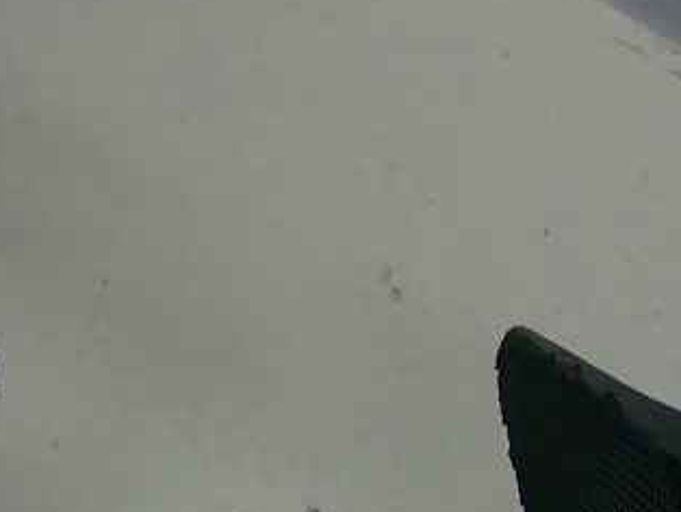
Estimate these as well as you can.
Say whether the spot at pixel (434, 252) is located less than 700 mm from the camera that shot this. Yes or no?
yes
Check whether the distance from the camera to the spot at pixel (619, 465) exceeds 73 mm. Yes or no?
yes
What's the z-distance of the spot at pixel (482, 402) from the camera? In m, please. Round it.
Close to 0.42 m.
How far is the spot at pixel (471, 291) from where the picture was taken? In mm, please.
About 442 mm.
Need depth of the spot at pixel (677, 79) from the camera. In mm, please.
Roughly 536 mm from the viewpoint.
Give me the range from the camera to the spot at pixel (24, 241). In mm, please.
The spot at pixel (24, 241) sits about 374 mm away.
